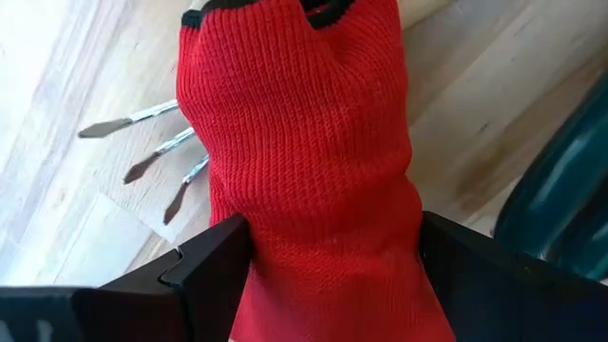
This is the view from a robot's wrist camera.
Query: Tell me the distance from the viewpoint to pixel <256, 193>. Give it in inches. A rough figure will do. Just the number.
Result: 3
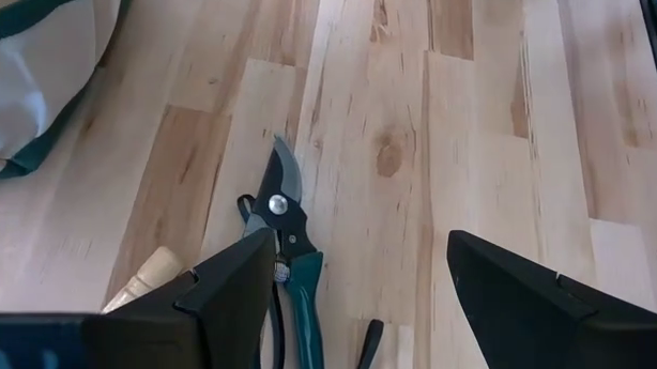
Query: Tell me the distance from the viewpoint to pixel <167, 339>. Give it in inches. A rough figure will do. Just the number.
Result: 2
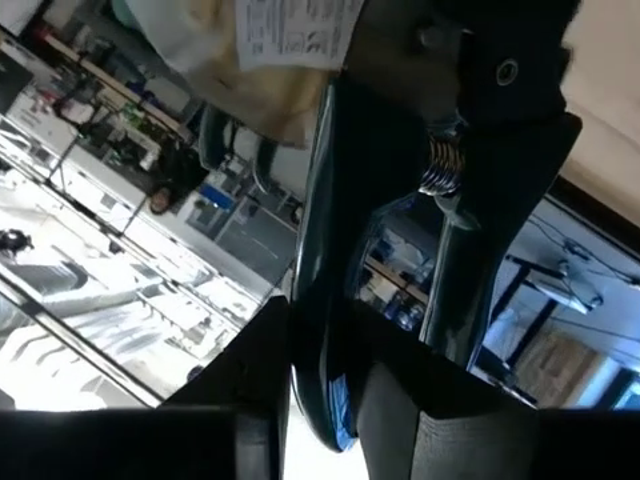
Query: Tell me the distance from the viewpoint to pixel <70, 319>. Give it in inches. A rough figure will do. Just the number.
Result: 122
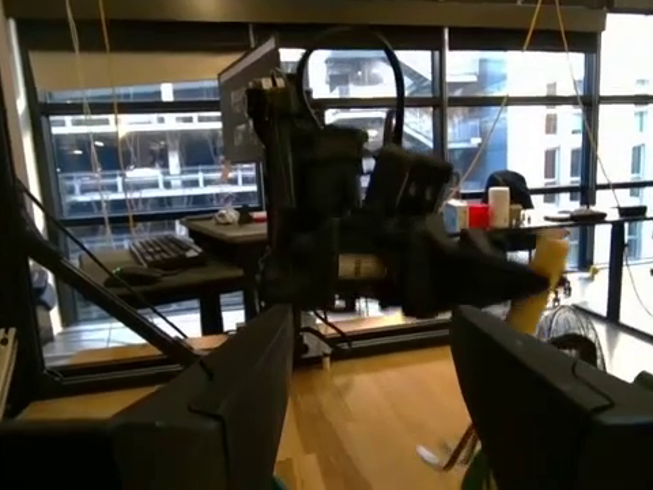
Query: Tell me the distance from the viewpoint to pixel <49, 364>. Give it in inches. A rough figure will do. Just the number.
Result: 26
